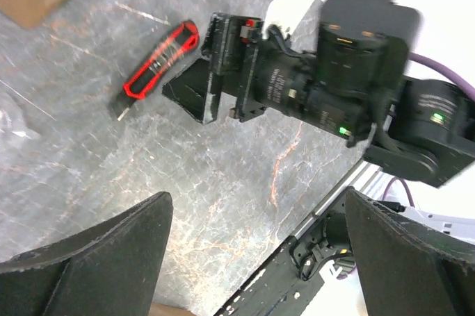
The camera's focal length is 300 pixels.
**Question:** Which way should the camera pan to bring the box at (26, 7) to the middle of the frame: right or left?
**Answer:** left

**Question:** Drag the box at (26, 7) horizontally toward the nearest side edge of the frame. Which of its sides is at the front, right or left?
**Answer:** left

